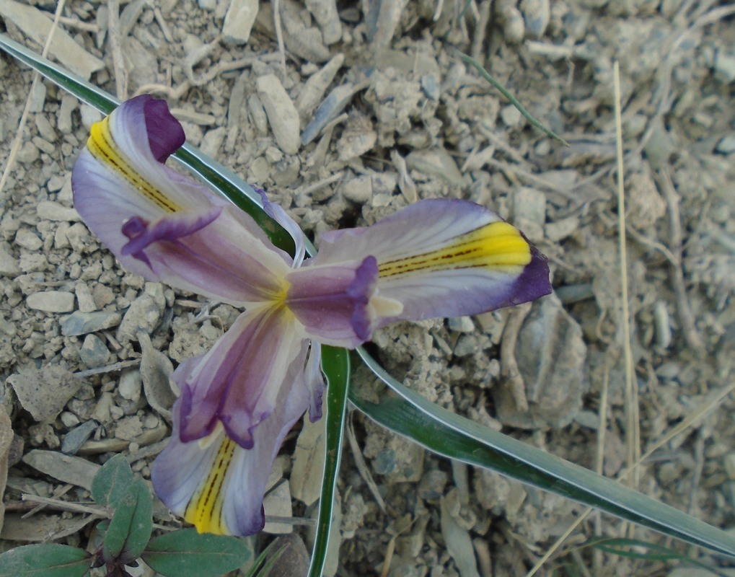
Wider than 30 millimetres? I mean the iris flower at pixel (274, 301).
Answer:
yes
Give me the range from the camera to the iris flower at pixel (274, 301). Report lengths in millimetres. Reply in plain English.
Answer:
From the viewpoint of this photo, the iris flower at pixel (274, 301) is 108 millimetres away.
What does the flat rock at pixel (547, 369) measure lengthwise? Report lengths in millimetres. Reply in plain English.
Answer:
From one end to the other, the flat rock at pixel (547, 369) is roughly 23 millimetres.
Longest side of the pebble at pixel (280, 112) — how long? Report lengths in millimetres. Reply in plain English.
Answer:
Based on the photo, the length of the pebble at pixel (280, 112) is estimated at 14 millimetres.
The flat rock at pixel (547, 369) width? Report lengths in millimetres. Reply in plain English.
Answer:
The flat rock at pixel (547, 369) is approximately 12 millimetres in width.
